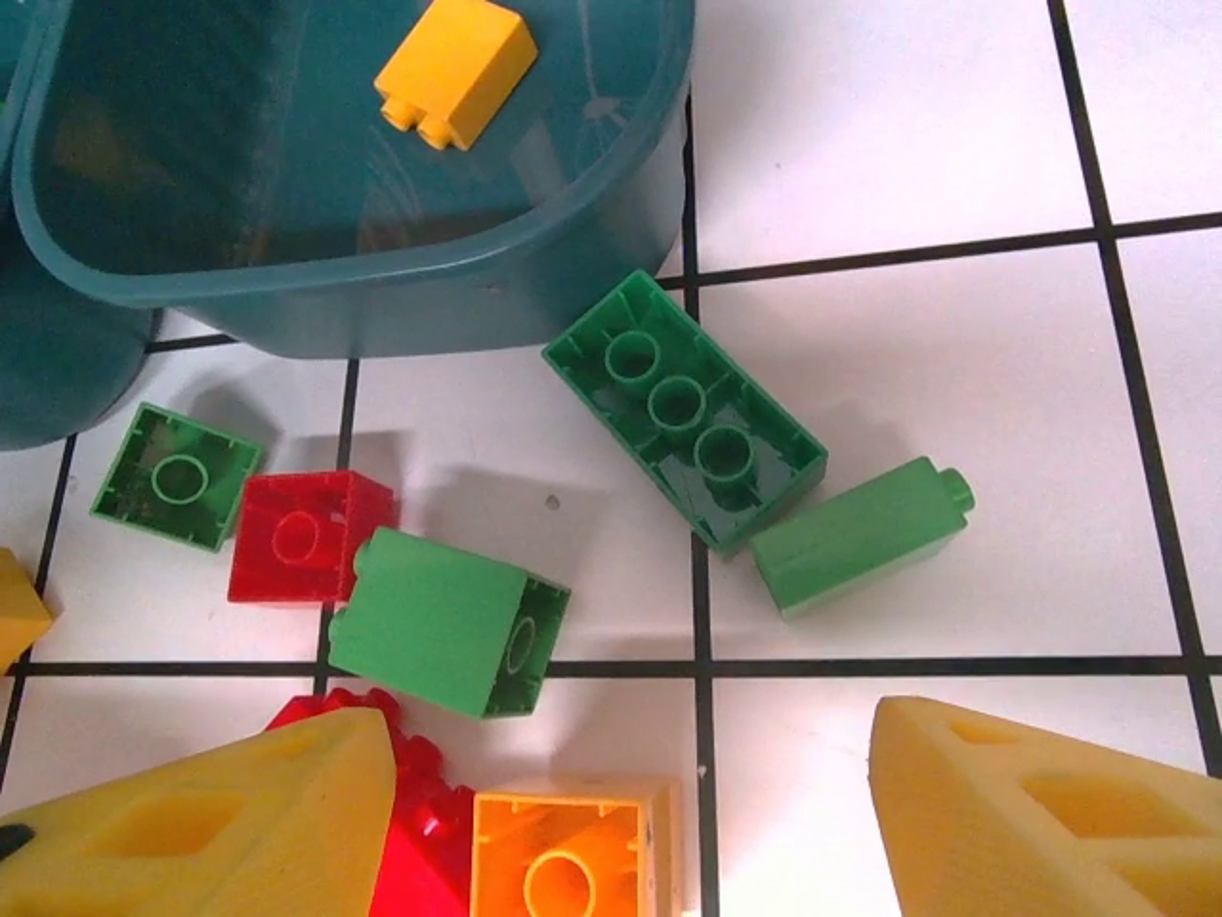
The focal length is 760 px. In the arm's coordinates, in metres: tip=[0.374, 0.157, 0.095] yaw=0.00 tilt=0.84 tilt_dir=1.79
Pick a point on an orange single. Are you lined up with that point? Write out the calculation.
Orange single: pixel (566, 860)
Where the gripper would land, going straight down: (714, 741)
Gap right in the image ≈ -0.024 m
Gap up in the image ≈ -0.020 m
Image right, in the arm's axes = (cos(yaw), sin(yaw)) = (cos(0.00), sin(0.00)) = (1.000, 0.000)
Image up, in the arm's axes = (-sin(yaw), cos(yaw)) = (0.000, 1.000)
Move = gap right * image right + gap up * image up = -0.024 * (1.000, 0.000) + (-0.020) * (0.000, 1.000) = (-0.024, -0.020) m
New position = tip + move = (0.374, 0.157) + (-0.024, -0.020) = (0.350, 0.137) m
Distance to move = sqrt((-0.024)^2 + (-0.020)^2) = 0.031 m
Lined up (within 0.02 m)? 0.031 >= 0.02, so no
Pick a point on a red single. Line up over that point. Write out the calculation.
Red single: pixel (304, 535)
Where the gripper would land, going straight down: (714, 741)
Gap right in the image ≈ -0.096 m
Gap up in the image ≈ 0.050 m
Image right, in the arm's axes = (cos(yaw), sin(yaw)) = (cos(0.00), sin(0.00)) = (1.000, 0.000)
Image up, in the arm's axes = (-sin(yaw), cos(yaw)) = (0.000, 1.000)
Move = gap right * image right + gap up * image up = -0.096 * (1.000, 0.000) + 0.050 * (0.000, 1.000) = (-0.096, 0.050) m
New position = tip + move = (0.374, 0.157) + (-0.096, 0.050) = (0.278, 0.207) m
Distance to move = sqrt((-0.096)^2 + 0.050^2) = 0.108 m
Lined up already (within 0.02 m)? 0.108 >= 0.02, so no
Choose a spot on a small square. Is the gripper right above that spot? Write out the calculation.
Small square: pixel (178, 478)
Where the gripper would land, going straight down: (714, 741)
Gap right in the image ≈ -0.137 m
Gap up in the image ≈ 0.069 m
Image right, in the arm's axes = (cos(yaw), sin(yaw)) = (cos(0.00), sin(0.00)) = (1.000, 0.000)
Image up, in the arm's axes = (-sin(yaw), cos(yaw)) = (0.000, 1.000)
Move = gap right * image right + gap up * image up = -0.137 * (1.000, 0.000) + 0.069 * (0.000, 1.000) = (-0.137, 0.069) m
New position = tip + move = (0.374, 0.157) + (-0.137, 0.069) = (0.237, 0.226) m
Distance to move = sqrt((-0.137)^2 + 0.069^2) = 0.153 m
Lined up (within 0.02 m)? 0.153 >= 0.02, so no
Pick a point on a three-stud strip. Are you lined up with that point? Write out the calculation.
Three-stud strip: pixel (684, 405)
Where the gripper would land, going straight down: (714, 741)
Gap right in the image ≈ 0.000 m
Gap up in the image ≈ 0.074 m
Image right, in the arm's axes = (cos(yaw), sin(yaw)) = (cos(0.00), sin(0.00)) = (1.000, 0.000)
Image up, in the arm's axes = (-sin(yaw), cos(yaw)) = (0.000, 1.000)
Move = gap right * image right + gap up * image up = 0.000 * (1.000, 0.000) + 0.074 * (0.000, 1.000) = (0.000, 0.074) m
New position = tip + move = (0.374, 0.157) + (0.000, 0.074) = (0.374, 0.231) m
Distance to move = sqrt(0.000^2 + 0.074^2) = 0.074 m
Lined up (within 0.02 m)? 0.074 >= 0.02, so no
